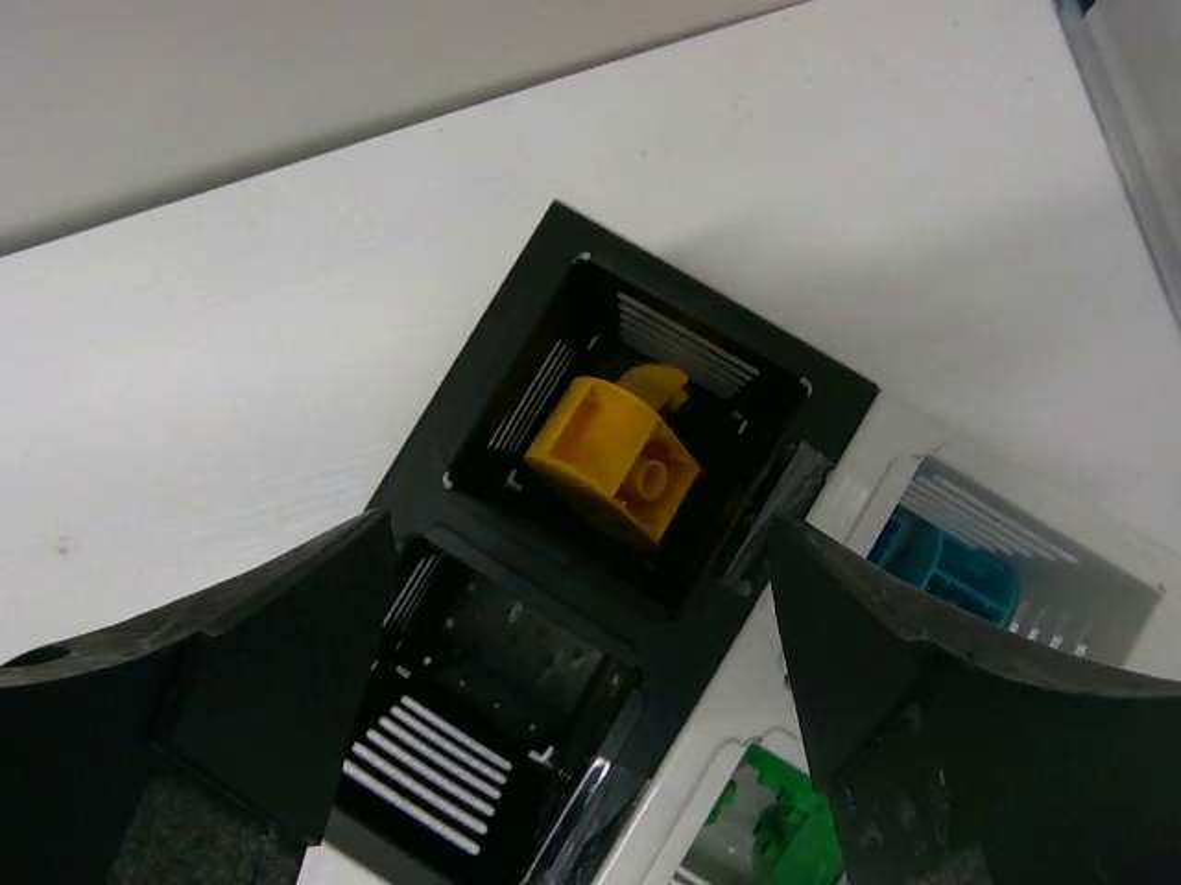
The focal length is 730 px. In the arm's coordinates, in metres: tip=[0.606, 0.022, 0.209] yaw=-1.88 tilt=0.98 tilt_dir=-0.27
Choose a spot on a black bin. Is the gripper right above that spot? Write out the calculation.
Black bin: at (720, 323)
Going straight down, the gripper lands at: (604, 526)
Gap right in the image ≈ 0.034 m
Gap up in the image ≈ 0.057 m
Image right, in the arm's axes = (cos(yaw), sin(yaw)) = (cos(-1.88), sin(-1.88)) = (-0.304, -0.953)
Image up, in the arm's axes = (-sin(yaw), cos(yaw)) = (0.953, -0.304)
Move = gap right * image right + gap up * image up = 0.034 * (-0.304, -0.953) + 0.057 * (0.953, -0.304) = (0.044, -0.050) m
Goal = tip + move = (0.606, 0.022) + (0.044, -0.050) = (0.650, -0.028) m
Length of the move = sqrt(0.044^2 + (-0.050)^2) = 0.067 m
Lined up (within 0.02 m)? 0.067 >= 0.02, so no
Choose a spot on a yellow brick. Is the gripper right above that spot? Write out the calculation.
Yellow brick: at (615, 454)
Going straight down, the gripper lands at: (604, 526)
Gap right in the image ≈ 0.004 m
Gap up in the image ≈ 0.021 m
Image right, in the arm's axes = (cos(yaw), sin(yaw)) = (cos(-1.88), sin(-1.88)) = (-0.304, -0.953)
Image up, in the arm's axes = (-sin(yaw), cos(yaw)) = (0.953, -0.304)
Move = gap right * image right + gap up * image up = 0.004 * (-0.304, -0.953) + 0.021 * (0.953, -0.304) = (0.019, -0.010) m
Goal = tip + move = (0.606, 0.022) + (0.019, -0.010) = (0.625, 0.012) m
Length of the move = sqrt(0.019^2 + (-0.010)^2) = 0.021 m
Lined up (within 0.02 m)? 0.021 >= 0.02, so no
